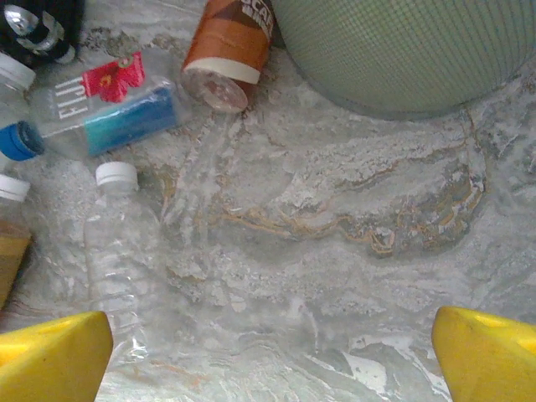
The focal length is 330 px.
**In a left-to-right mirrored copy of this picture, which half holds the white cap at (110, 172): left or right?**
Right

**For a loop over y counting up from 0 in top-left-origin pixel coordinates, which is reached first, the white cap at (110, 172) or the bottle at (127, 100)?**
The bottle

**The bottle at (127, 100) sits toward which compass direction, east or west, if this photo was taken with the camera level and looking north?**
West

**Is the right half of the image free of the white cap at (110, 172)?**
Yes

